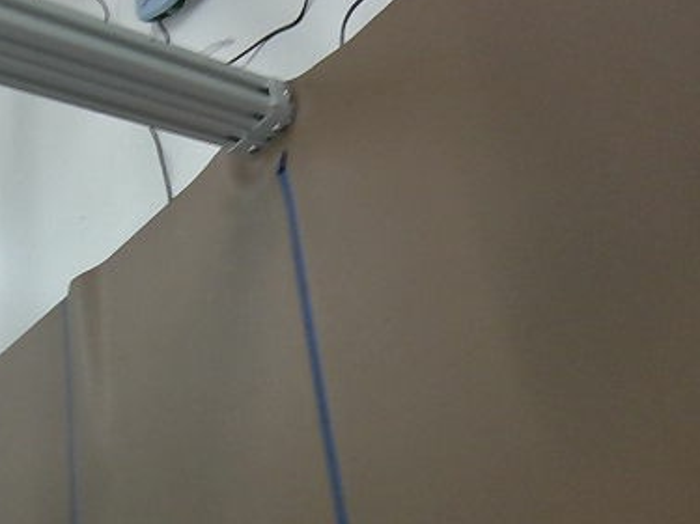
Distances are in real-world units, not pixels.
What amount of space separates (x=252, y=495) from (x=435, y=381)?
0.199 meters

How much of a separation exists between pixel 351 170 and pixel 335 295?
8.9cm

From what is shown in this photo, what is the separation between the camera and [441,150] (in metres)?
0.553

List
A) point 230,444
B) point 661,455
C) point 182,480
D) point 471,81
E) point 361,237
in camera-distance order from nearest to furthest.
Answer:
1. point 661,455
2. point 471,81
3. point 361,237
4. point 230,444
5. point 182,480

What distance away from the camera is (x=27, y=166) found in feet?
4.527

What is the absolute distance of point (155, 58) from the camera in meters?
0.586

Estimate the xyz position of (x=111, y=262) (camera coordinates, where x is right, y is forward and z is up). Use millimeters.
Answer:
(-246, 875, 0)

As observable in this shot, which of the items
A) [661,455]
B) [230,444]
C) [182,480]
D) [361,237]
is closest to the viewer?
[661,455]

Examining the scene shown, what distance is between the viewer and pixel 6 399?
1.034 metres

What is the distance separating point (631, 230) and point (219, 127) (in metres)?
0.329

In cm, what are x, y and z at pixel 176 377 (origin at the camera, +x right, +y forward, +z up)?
(-15.3, 74.9, -10.2)

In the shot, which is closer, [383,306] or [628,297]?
[628,297]

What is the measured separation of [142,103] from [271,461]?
0.276 m

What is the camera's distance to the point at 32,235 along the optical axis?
1322 millimetres

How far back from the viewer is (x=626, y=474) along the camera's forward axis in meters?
0.429

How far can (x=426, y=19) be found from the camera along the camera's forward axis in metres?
0.581

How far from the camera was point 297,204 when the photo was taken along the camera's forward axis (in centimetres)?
65.5

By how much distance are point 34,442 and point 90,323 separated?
176 millimetres

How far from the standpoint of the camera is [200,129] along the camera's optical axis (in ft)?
2.136

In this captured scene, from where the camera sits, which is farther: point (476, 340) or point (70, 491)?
point (70, 491)

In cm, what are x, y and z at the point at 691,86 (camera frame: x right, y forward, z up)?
(16.5, 43.6, 8.5)

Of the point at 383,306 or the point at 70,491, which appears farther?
the point at 70,491

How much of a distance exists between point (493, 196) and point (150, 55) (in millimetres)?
252
